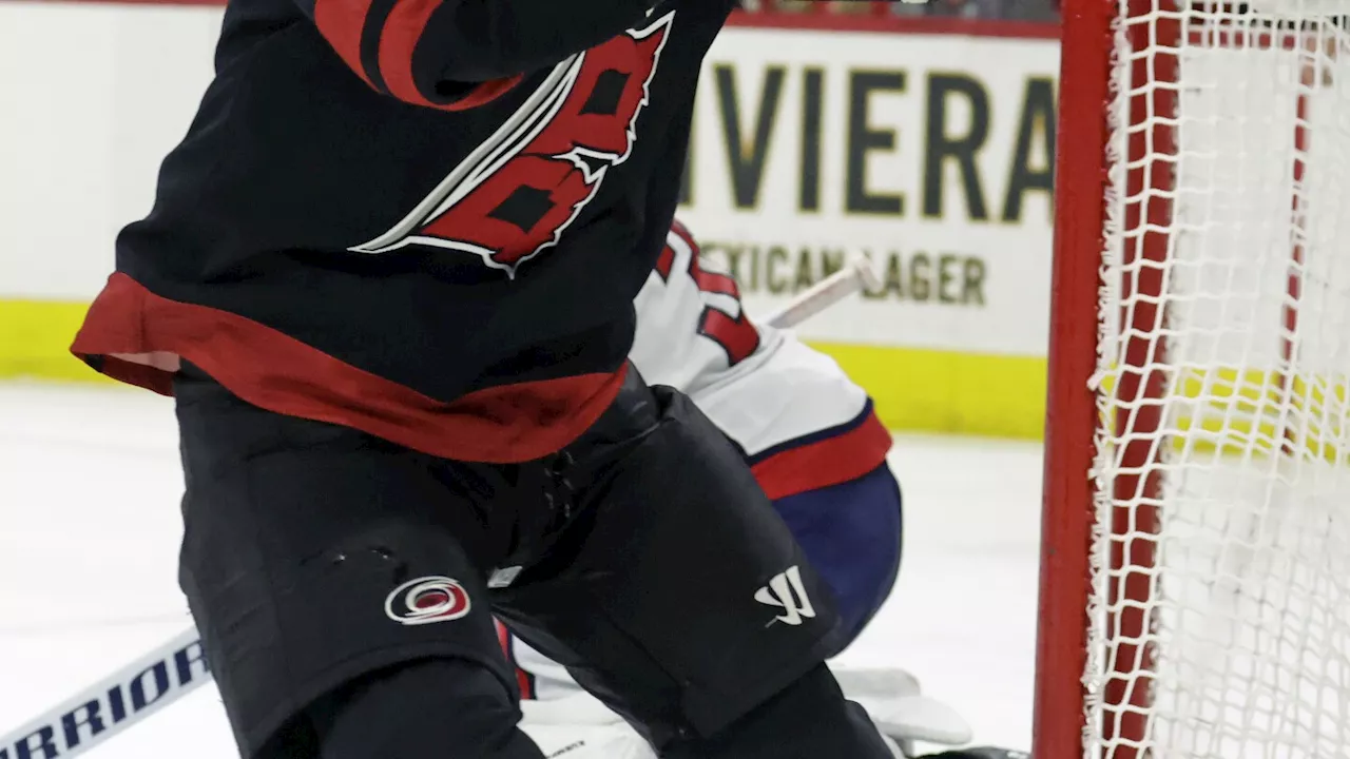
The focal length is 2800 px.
Which sits closer to the camera, the red hurricane logo at (540,157) or the hockey stick at (827,293), in this frame? The red hurricane logo
Hey, how wide's the goalie? 2 feet
